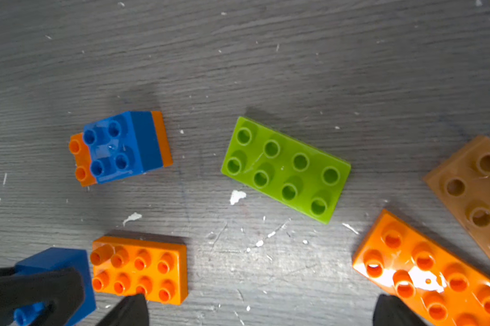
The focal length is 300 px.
Compute the distance along the gripper's forward axis from the finger tips to the slanted orange brick at pixel (441, 287). Give it in mm. 34 millimetres forward.
how to center the jaws on the blue brick at pixel (119, 139)? left or right, up or down, how much
Give it in mm. Roughly 79 millimetres to the left and 18 millimetres up.
How far sideways must you move the gripper to be aligned with the slanted orange brick at pixel (441, 287), in mm? 79 millimetres to the right.
